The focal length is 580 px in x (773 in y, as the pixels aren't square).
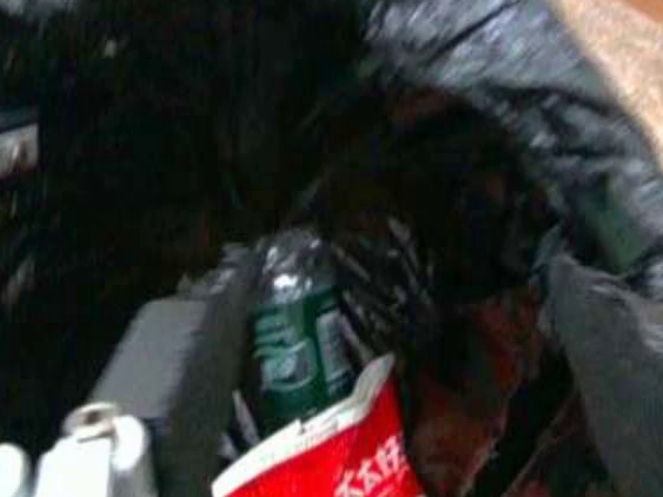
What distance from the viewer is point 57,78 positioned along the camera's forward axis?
200mm

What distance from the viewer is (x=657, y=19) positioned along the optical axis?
841 millimetres

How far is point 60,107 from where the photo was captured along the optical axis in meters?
0.209

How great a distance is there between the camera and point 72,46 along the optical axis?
0.640ft

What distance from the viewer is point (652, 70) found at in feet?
2.572

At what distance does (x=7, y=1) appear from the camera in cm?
17.8

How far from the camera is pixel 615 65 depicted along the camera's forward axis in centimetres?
79.2

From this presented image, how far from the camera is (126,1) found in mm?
192
